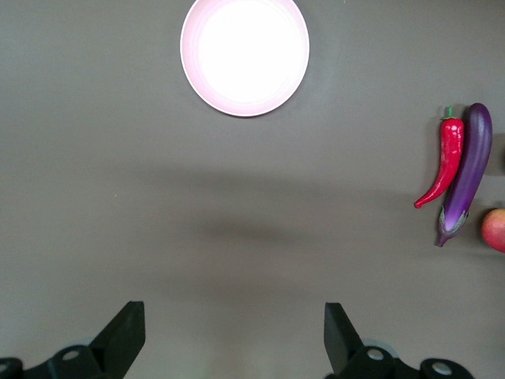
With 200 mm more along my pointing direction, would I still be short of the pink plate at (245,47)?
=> yes
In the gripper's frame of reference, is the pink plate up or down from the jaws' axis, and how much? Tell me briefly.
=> 262 mm up in the wrist view.
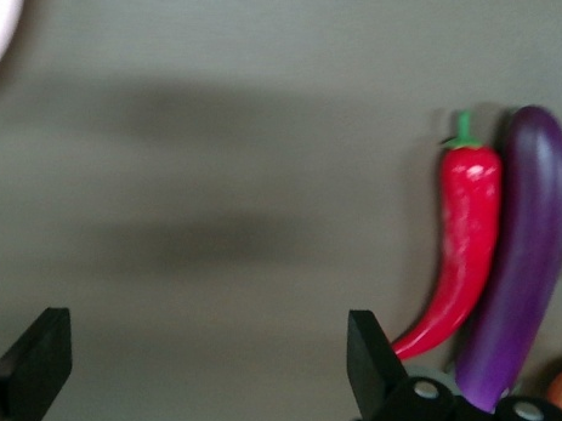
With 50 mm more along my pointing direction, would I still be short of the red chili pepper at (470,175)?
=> yes
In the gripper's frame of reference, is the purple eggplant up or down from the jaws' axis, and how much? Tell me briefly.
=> 19 mm up in the wrist view.
